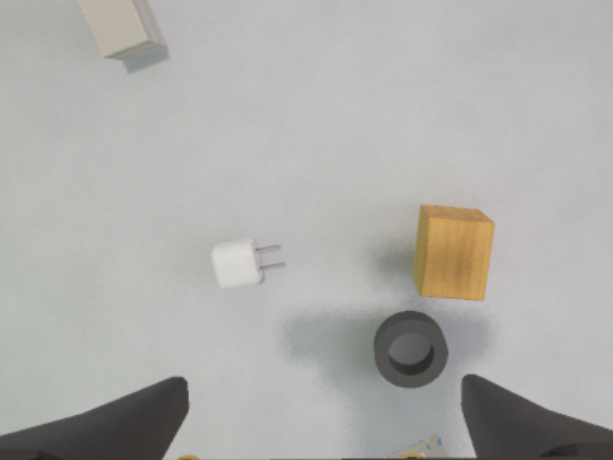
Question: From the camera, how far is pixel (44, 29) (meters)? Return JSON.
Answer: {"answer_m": 0.43}

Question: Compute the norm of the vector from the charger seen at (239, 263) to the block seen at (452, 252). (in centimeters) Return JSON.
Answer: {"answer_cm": 14}

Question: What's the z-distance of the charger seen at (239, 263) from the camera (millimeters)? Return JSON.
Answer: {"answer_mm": 426}

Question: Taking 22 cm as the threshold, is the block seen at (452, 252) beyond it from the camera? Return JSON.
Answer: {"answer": true}

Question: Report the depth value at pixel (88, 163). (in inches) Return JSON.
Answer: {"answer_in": 18}

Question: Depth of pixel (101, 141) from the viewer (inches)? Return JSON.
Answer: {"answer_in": 17}

